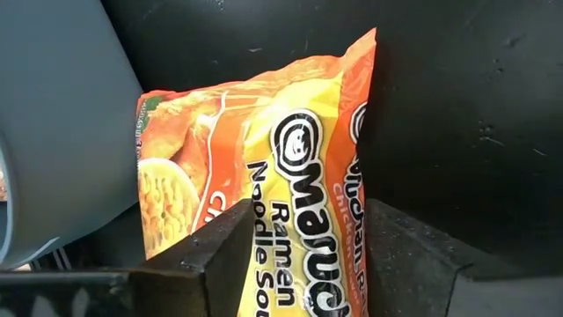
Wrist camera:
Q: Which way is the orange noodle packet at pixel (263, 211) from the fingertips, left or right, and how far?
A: 0.7 in left to line up with the orange noodle packet at pixel (263, 211).
